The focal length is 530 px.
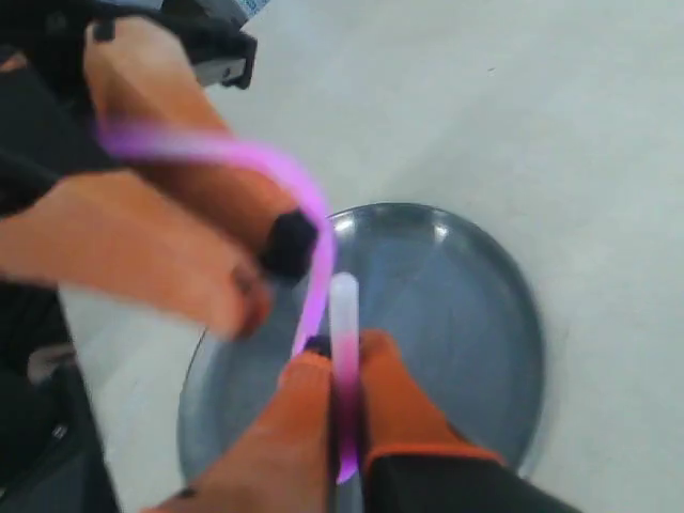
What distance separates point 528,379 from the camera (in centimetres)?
29.0

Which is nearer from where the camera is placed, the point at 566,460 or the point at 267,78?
the point at 566,460

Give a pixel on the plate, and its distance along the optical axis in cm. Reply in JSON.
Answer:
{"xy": [460, 322], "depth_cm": 33.3}

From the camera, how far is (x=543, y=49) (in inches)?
17.88

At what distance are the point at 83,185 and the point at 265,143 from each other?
49.0cm

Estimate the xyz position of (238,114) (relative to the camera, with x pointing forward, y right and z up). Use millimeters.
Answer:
(672, -130, 151)

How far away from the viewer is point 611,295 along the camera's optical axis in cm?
30.3

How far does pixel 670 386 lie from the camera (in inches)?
10.31

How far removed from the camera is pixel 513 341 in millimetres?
307

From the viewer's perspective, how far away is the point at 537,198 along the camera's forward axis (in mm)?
367

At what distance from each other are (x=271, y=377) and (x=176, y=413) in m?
0.096

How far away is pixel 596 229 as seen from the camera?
331mm

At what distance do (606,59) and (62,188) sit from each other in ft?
1.365

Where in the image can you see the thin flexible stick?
(308, 192)

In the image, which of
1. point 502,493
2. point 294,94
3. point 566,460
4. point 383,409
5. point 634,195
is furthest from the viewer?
point 294,94

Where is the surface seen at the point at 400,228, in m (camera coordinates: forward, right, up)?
(0.396, 0.045, 0.004)

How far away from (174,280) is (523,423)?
8.77 inches

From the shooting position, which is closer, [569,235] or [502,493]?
[502,493]

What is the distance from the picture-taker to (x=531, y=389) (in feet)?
0.938
